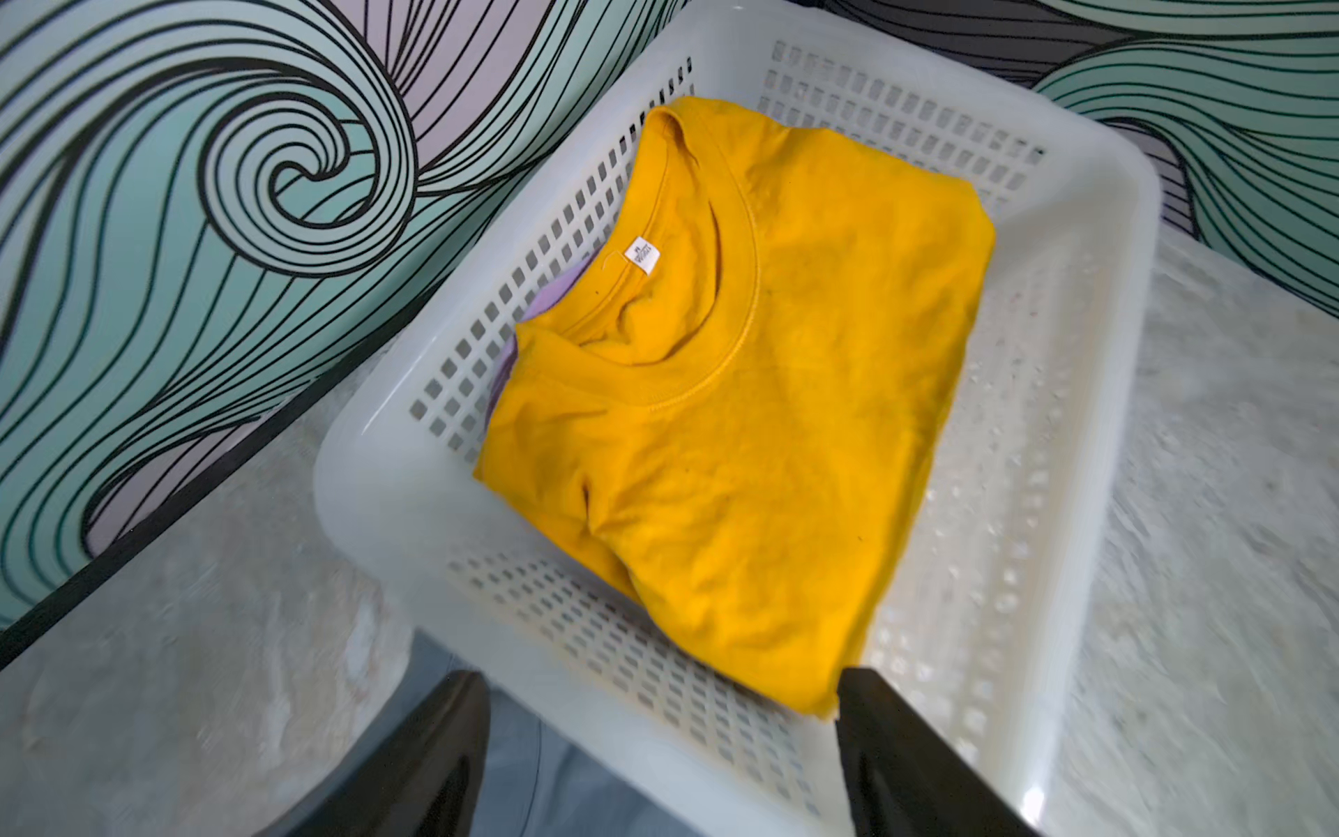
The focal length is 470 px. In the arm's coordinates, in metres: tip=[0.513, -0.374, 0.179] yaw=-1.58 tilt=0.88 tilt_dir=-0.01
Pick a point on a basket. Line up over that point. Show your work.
Basket: pixel (1141, 239)
Going straight down, the gripper lands at: (663, 662)
Error right in the image ≈ 0.222 m
Error up in the image ≈ 0.168 m
Image right, in the arm's axes = (cos(yaw), sin(yaw)) = (cos(-1.58), sin(-1.58)) = (-0.009, -1.000)
Image up, in the arm's axes = (-sin(yaw), cos(yaw)) = (1.000, -0.009)
Move = error right × image right + error up × image up = 0.222 × (-0.009, -1.000) + 0.168 × (1.000, -0.009) = (0.166, -0.224) m
New position = tip + move = (0.513, -0.374) + (0.166, -0.224) = (0.679, -0.598) m
Length of the move = √(0.166² + (-0.224)²) = 0.279 m
Already lined up (within 0.02 m)? 0.279 ≥ 0.02, so no
